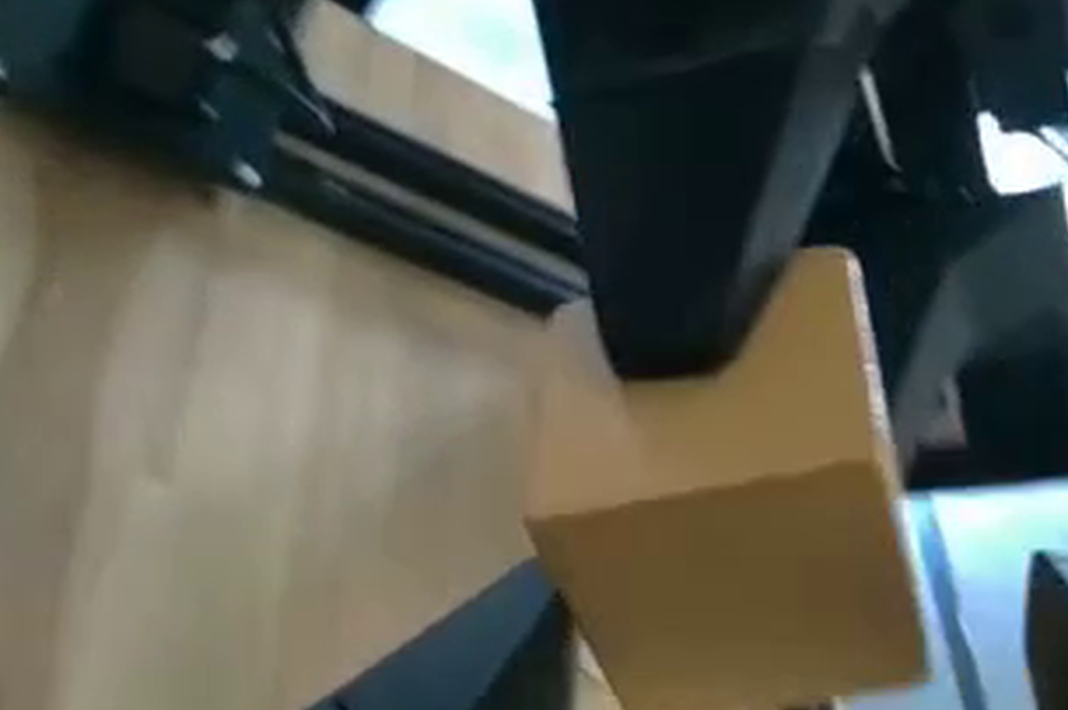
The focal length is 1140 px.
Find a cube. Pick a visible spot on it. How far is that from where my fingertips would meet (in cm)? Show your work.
Where the fingertips would meet: at (818, 596), depth ≈ 10.9 cm
Cube: at (740, 501), depth ≈ 9.6 cm
Ahead = object depth − fingertip depth = 9.6 − 10.9 = -1.3 cm
Right of the fingertips ≈ -0.8 cm
Down from the fingertips ≈ -1.0 cm
Total distance = √(ahead² + right² + down²) = √((-1.3)² + (-0.8)² + (-1.0)²) = 1.8 cm
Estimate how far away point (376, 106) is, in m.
0.63
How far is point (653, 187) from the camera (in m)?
0.11
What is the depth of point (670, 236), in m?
0.11
